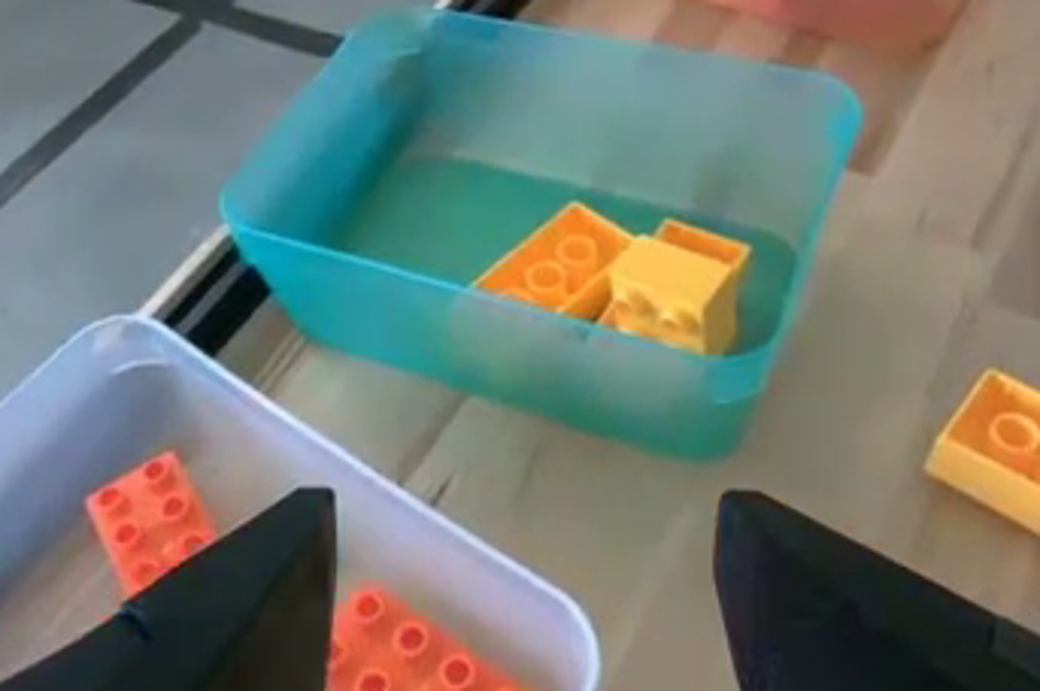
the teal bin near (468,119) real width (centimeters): 13.6
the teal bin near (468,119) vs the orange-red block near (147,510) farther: teal bin
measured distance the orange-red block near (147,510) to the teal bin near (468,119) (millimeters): 207
